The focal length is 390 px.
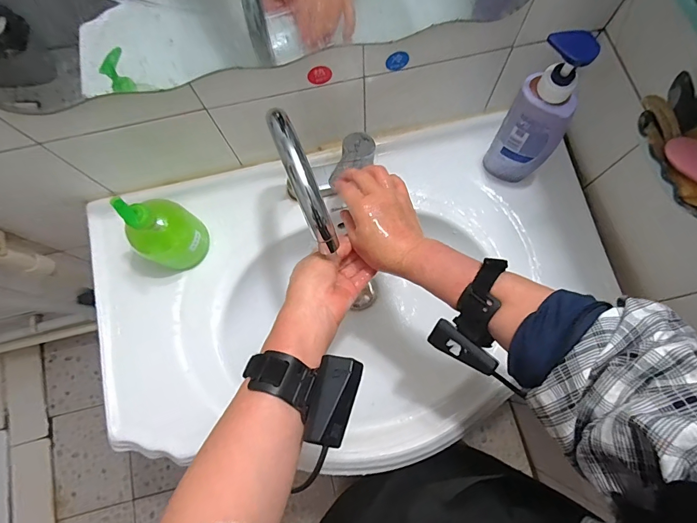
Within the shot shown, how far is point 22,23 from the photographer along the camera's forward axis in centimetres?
153.7

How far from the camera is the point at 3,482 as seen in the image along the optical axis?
126.1 cm

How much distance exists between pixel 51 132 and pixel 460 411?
63.3cm

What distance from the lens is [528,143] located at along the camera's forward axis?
1.689ft

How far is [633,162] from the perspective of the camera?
50.8 cm

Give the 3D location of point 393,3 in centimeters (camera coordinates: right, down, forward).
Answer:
(8.9, -49.2, 74.1)

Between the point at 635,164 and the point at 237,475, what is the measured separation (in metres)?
0.591

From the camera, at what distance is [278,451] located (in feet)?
1.005

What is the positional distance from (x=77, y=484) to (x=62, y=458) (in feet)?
0.324

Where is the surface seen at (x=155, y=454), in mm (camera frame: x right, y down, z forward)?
(-262, 264, 552)

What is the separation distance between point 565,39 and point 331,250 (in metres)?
0.317

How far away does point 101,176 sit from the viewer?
60.3cm

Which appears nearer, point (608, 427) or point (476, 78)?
point (608, 427)

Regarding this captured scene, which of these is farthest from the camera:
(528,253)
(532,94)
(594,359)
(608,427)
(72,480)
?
(72,480)

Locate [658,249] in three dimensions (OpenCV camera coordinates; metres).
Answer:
(0.414, -0.016, 0.495)

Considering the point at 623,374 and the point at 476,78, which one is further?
the point at 476,78

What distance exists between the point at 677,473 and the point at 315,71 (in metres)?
0.500

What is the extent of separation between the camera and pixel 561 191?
61.9cm

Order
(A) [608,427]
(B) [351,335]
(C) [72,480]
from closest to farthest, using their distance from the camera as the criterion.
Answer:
(A) [608,427] → (B) [351,335] → (C) [72,480]

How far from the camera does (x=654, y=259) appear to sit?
506 mm

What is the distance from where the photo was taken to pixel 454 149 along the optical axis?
0.638 metres

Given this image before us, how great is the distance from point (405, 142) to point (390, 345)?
1.119ft

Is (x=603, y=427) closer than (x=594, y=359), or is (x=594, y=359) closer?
(x=603, y=427)
